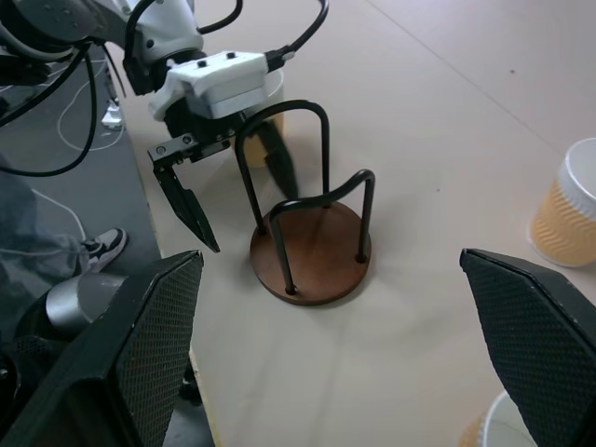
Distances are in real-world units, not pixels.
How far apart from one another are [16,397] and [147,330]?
349 millimetres

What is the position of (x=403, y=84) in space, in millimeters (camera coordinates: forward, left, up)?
(428, -129, 164)

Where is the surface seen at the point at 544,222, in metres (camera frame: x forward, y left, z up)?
(0.285, -0.197, 0.002)

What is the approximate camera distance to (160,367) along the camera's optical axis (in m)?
0.072

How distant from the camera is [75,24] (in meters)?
0.251

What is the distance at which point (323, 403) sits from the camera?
0.824 ft

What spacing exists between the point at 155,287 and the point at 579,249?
314 mm

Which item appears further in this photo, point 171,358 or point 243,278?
point 243,278

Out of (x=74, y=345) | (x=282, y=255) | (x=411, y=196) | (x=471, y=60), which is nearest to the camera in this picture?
(x=74, y=345)

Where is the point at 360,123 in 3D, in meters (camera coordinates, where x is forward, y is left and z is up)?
(0.394, -0.073, 0.108)

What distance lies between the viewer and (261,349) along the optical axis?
10.82 inches

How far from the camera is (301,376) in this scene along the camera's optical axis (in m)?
0.262

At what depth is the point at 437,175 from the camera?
0.345 meters

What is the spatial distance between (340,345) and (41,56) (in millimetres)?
299

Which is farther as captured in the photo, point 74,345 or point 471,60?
point 471,60

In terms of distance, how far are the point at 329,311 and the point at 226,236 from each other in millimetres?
114

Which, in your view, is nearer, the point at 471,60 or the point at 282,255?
the point at 282,255

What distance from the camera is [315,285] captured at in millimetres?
291

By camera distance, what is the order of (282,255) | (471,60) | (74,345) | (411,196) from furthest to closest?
(471,60)
(411,196)
(282,255)
(74,345)

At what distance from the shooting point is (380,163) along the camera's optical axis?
1.172 feet

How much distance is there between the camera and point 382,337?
271mm

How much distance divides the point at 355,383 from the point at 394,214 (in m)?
0.144

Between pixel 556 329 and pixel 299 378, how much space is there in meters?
0.220
